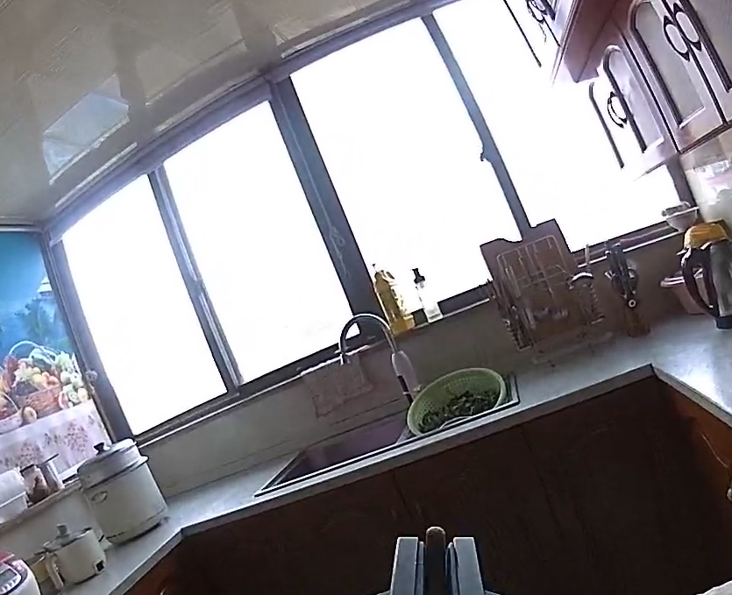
* **point (466, 66) range from camera (metres):** 1.99
* **camera-to-point (332, 5) distance (metres):** 1.85
* **point (397, 490) to point (625, 205) dist (metres):** 1.33
* **point (397, 490) camera distance (metres):** 1.31
